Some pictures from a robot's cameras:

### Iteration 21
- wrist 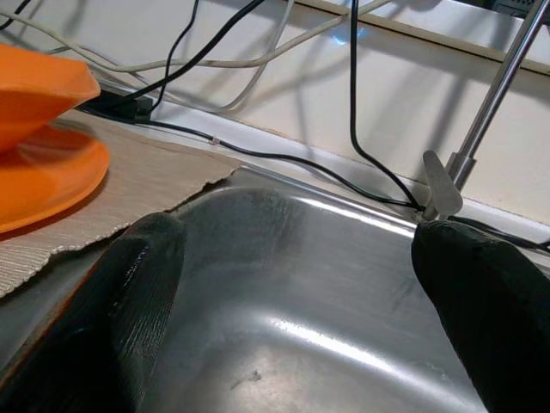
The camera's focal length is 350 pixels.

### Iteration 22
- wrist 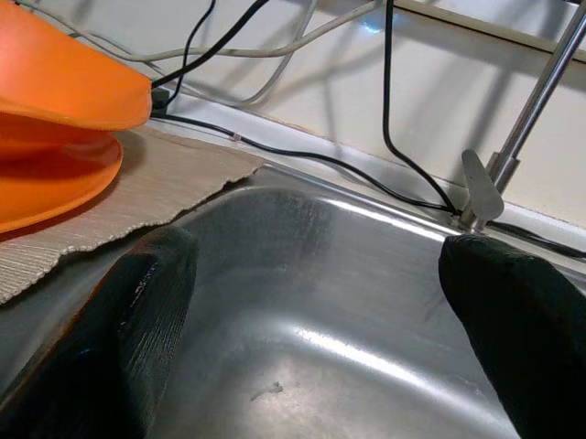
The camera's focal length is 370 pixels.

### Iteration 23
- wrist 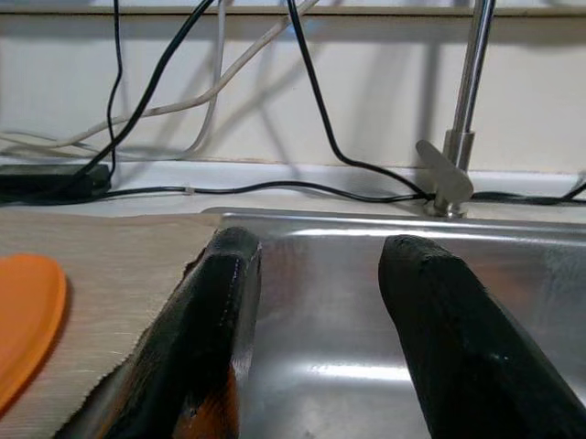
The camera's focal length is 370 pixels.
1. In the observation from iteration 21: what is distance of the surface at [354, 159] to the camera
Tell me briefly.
Somewhere near 0.477 m.
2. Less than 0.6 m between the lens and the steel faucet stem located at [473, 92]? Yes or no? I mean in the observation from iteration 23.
yes
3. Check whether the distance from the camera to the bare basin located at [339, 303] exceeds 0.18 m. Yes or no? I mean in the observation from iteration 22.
yes
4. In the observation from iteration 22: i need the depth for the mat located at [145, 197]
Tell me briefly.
It's roughly 0.213 m from the lens.
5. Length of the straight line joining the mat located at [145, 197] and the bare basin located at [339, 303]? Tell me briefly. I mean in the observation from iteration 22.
approx 0.271 m
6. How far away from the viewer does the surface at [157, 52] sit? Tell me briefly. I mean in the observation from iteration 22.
About 0.485 m from the camera.
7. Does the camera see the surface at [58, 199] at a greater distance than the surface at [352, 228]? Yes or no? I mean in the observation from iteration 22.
no
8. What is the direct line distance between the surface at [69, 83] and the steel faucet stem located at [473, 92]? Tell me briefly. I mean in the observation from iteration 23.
0.452 m or so.
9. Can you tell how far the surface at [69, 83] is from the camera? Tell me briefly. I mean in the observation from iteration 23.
It's roughly 0.435 m from the lens.
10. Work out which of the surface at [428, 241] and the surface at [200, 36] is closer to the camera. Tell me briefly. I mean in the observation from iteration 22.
The surface at [428, 241] is closest.
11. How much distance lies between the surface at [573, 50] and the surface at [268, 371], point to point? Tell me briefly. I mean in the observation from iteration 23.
roughly 0.472 m
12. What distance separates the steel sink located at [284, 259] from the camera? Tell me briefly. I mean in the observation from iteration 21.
About 0.404 m from the camera.
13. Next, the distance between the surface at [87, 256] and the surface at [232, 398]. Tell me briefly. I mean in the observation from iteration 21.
I'd say 0.248 m.
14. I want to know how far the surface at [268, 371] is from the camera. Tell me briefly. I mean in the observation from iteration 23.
About 0.388 m from the camera.
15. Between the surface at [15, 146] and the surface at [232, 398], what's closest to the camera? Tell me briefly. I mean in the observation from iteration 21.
The closer one is the surface at [15, 146].
